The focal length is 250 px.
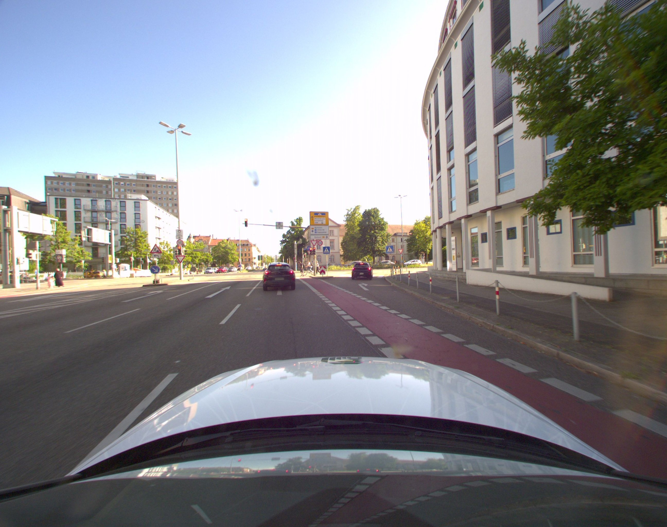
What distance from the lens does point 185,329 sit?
574cm

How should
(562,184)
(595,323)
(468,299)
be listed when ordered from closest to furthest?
(595,323)
(562,184)
(468,299)

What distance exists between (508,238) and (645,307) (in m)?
8.73

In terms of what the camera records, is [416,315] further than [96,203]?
No

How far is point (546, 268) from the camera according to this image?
12275mm

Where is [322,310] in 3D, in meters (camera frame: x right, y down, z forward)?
(-0.49, 1.52, 7.86)

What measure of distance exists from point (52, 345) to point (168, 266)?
230 ft

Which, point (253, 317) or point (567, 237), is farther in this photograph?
point (567, 237)

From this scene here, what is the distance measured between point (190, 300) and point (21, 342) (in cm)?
555

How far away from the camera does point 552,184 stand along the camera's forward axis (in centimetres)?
587

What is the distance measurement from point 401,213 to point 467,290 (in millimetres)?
40915

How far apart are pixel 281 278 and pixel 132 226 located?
67111mm

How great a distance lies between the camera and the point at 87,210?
2271 inches

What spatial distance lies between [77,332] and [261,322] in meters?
3.92

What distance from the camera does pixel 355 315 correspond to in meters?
7.20

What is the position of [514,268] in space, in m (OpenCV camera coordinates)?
(9.91, 0.37, 14.04)

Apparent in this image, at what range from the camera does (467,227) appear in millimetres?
18373

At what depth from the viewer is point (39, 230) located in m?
25.0

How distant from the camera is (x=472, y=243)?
58.7 feet

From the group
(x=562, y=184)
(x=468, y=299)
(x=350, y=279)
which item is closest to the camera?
(x=562, y=184)

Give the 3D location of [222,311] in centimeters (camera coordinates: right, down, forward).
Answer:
(-367, 155, 793)

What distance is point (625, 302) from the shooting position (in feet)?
22.9

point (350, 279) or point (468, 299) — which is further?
point (350, 279)
